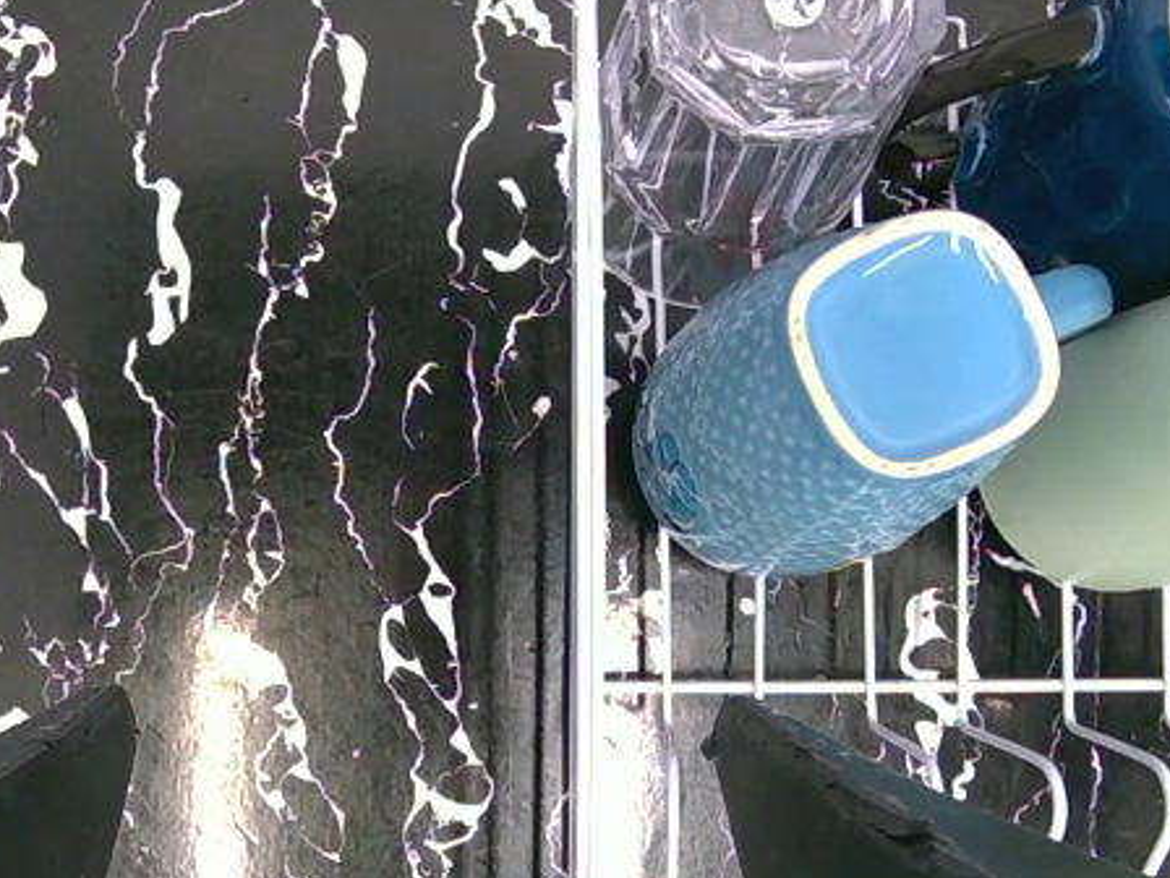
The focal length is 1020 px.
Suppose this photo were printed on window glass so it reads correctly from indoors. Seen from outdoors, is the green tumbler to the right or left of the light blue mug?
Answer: left
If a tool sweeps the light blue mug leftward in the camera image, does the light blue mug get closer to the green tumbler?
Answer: no
